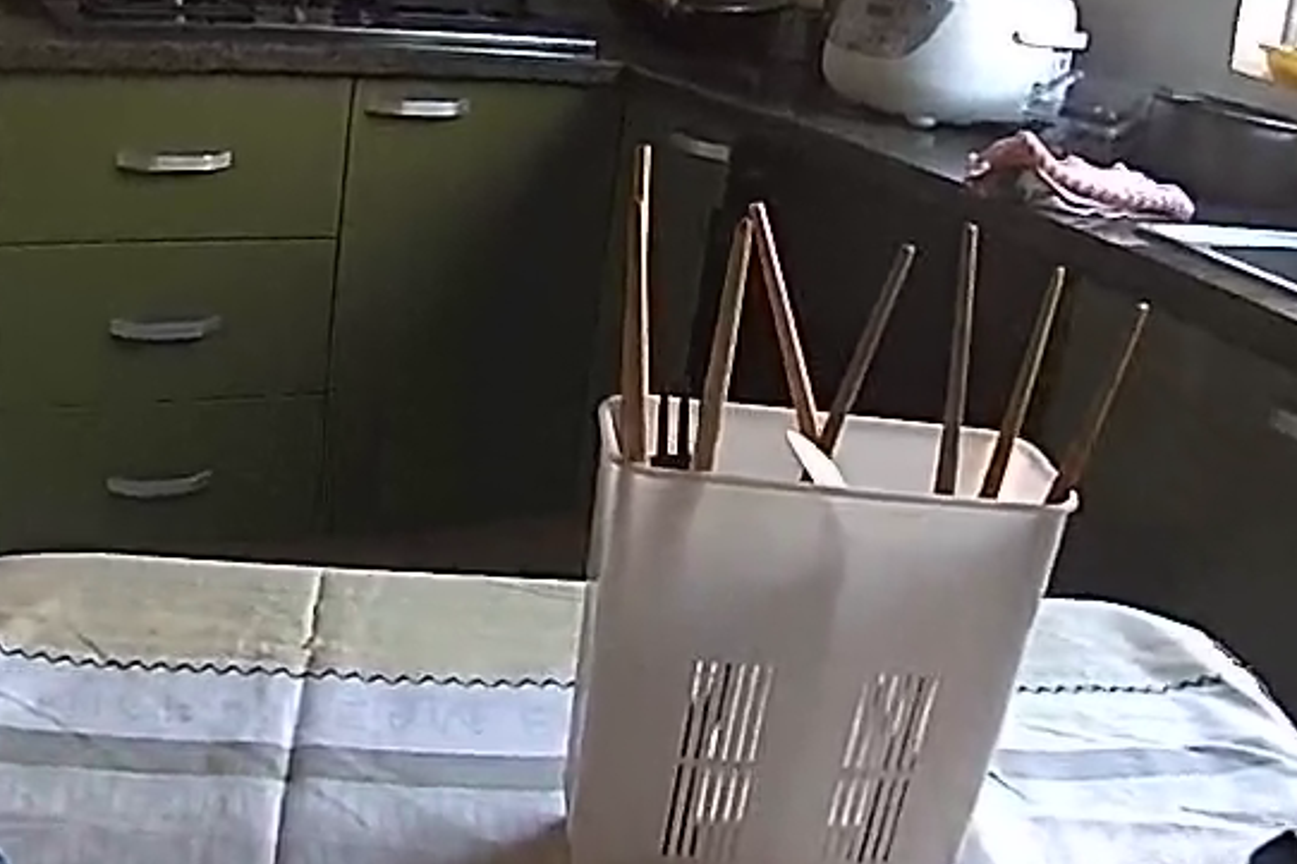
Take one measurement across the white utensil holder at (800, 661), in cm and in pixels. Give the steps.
Real size: about 13.6 cm
Edge pixels: (583, 639), (1012, 682)
Apparent size = sqrt((1012 - 583)^2 + (682 - 639)^2) = 431 px
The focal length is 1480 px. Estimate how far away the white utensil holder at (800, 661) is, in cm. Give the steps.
Depth = focal length * real size / apparent size = 1480 * 13.6 / 431 = 46.7 cm
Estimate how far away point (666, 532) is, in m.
0.422
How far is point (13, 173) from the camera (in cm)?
166.0
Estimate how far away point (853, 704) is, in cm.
45.0
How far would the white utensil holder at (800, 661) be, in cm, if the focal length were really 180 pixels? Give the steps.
Depth = focal length * real size / apparent size = 180 * 13.6 / 431 = 5.7 cm
